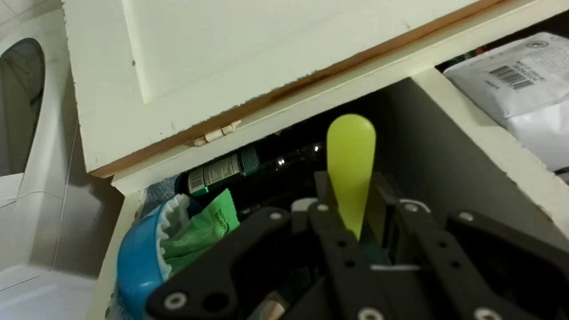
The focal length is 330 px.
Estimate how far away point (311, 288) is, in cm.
8.9
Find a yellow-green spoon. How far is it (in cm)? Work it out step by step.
Position in the image: (350, 140)
Endpoints: (328, 173), (370, 178)
Size in the image = √((370 - 328)² + (178 - 173)²) = 42 px
True size ≈ 2.0 cm
Depth = focal length · true size / size in the image = 330 · 2.0 / 42 = 15.7 cm
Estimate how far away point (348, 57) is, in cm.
26.7
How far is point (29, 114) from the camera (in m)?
0.453
